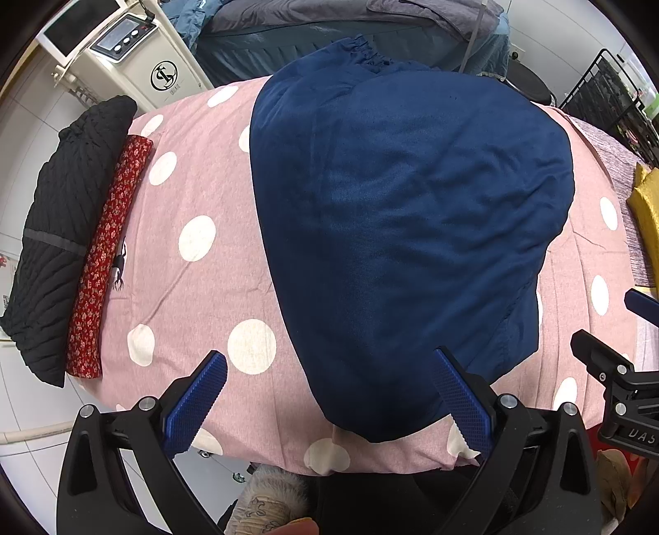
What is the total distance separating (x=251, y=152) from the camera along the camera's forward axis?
10.57 inches

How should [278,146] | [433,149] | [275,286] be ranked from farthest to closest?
[275,286]
[278,146]
[433,149]

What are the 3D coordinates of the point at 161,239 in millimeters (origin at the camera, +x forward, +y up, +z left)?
(370, 66, 292)

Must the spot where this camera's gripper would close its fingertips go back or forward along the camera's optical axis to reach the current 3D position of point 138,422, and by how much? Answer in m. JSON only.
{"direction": "back", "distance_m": 0.079}

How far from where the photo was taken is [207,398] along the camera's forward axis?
87 millimetres

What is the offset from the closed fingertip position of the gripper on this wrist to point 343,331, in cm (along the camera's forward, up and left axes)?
(8.9, -1.3, -1.4)

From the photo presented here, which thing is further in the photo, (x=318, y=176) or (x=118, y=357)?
(x=118, y=357)

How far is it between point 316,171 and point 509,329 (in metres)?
0.29

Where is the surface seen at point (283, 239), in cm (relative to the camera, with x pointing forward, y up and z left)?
(24.3, 3.7, 4.4)

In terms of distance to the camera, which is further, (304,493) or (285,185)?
(304,493)

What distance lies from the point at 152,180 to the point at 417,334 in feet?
1.76

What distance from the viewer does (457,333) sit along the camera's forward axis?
8.52 inches

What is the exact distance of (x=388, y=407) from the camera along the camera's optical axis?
22.4 cm

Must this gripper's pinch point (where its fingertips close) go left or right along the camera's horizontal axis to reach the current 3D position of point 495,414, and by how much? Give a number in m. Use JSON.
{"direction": "right", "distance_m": 0.052}

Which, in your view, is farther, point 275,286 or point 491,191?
point 275,286

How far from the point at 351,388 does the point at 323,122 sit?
244mm

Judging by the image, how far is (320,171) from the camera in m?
0.19

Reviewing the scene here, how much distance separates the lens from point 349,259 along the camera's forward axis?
0.20m

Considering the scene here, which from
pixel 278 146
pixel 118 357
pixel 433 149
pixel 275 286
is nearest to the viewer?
pixel 433 149

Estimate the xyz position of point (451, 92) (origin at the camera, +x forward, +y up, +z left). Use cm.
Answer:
(16.6, 17.0, -11.3)

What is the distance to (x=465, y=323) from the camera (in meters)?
0.22

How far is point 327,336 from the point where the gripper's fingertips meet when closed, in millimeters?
102

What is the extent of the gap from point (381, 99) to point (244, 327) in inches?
12.25

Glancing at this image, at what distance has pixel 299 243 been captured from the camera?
8.96 inches

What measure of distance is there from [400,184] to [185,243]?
338 millimetres

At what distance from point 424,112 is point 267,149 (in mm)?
160

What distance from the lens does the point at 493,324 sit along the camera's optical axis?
22.5cm
